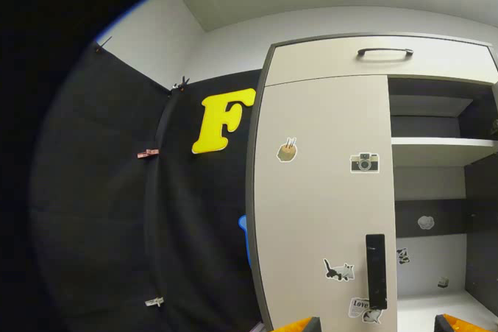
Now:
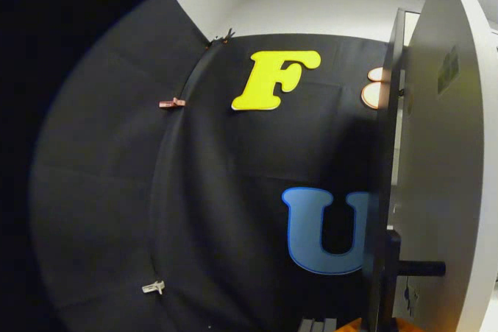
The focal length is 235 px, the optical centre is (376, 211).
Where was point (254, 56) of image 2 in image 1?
[204, 101]
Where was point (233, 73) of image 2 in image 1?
[190, 119]
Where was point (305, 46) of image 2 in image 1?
[244, 85]
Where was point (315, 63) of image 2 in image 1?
[252, 100]
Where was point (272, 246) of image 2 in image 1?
[237, 264]
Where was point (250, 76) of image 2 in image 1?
[203, 121]
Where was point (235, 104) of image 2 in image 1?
[194, 149]
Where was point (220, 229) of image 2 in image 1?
[198, 252]
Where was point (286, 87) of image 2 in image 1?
[231, 127]
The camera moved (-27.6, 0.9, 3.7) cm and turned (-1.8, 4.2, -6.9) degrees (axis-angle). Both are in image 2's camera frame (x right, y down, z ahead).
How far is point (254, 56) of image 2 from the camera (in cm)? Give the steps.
Match in image 1: (204, 101)
Lens distortion: too large to triangulate
Depth ~ 62.7 cm
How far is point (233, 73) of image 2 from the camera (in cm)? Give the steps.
Match in image 1: (190, 119)
Lens distortion: too large to triangulate
Depth ~ 61.5 cm
